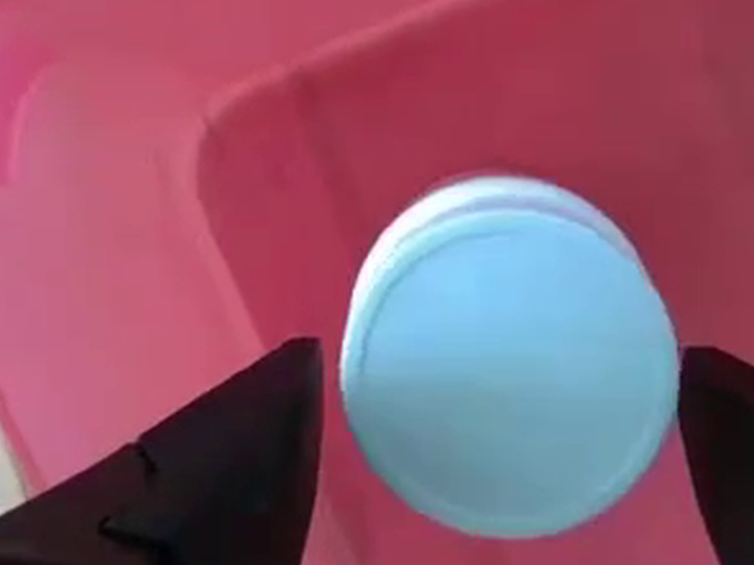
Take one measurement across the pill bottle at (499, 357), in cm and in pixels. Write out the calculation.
Actual size: about 3.5 cm
Edges: (341, 357), (678, 357)
Apparent size = 678 - 341 = 337 px
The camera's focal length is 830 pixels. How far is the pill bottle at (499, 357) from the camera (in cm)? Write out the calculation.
Depth = focal length * actual size / apparent size = 830 * 3.5 / 337 = 8.6 cm
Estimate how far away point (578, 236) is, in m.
0.08
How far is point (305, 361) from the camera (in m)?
0.10
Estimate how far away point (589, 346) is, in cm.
8.4
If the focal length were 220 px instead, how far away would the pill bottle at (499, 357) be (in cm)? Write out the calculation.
Depth = focal length * actual size / apparent size = 220 * 3.5 / 337 = 2.3 cm
